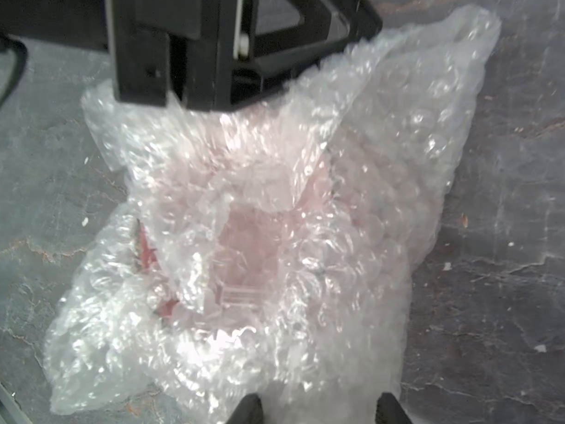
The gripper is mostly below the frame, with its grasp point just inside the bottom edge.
For a straight-on approach to the bubble wrap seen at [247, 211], shift the end effector 2.6 cm left and 5.0 cm up.
Only counting the approach direction, the bubble wrap is forward of the fingertip plane by 3.4 cm.
